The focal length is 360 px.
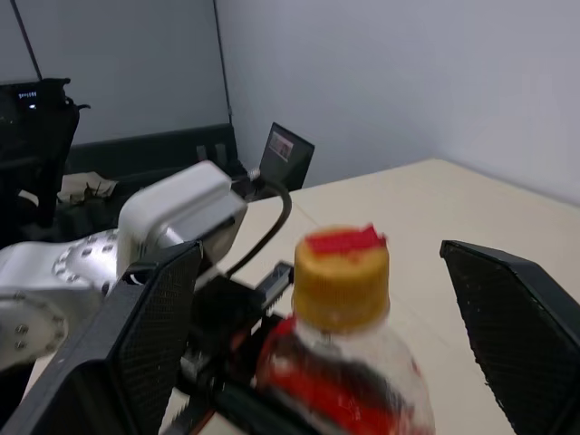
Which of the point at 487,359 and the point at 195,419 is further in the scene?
the point at 195,419

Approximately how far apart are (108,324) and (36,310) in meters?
0.190

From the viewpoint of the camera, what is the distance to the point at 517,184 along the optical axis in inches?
27.30

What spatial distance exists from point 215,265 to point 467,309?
0.107 meters

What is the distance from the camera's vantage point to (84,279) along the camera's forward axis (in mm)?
213

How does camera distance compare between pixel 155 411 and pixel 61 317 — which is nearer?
pixel 155 411

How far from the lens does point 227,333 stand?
156 mm

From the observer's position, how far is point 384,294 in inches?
4.52

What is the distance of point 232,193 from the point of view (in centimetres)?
15.4

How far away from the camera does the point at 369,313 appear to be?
11.3cm

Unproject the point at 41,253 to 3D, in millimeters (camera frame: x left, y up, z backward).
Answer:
(159, -22, -231)

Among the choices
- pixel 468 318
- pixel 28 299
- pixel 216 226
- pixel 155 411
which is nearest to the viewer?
pixel 155 411

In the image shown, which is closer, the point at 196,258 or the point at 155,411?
the point at 155,411

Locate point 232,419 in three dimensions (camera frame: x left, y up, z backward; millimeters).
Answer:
(22, -84, -149)

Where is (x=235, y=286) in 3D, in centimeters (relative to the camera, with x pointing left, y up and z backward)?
(2.5, -3.4, -17.7)

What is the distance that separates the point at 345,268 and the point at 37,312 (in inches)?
7.79

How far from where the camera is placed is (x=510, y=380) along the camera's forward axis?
2.88 inches

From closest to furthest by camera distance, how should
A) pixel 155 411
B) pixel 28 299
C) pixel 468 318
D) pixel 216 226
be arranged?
pixel 155 411
pixel 468 318
pixel 216 226
pixel 28 299

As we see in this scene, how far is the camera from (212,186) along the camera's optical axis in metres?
0.147

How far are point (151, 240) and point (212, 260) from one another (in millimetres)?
33

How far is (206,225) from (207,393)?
0.250ft

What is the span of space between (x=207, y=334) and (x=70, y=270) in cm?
12.0

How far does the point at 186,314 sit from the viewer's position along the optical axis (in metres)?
0.089
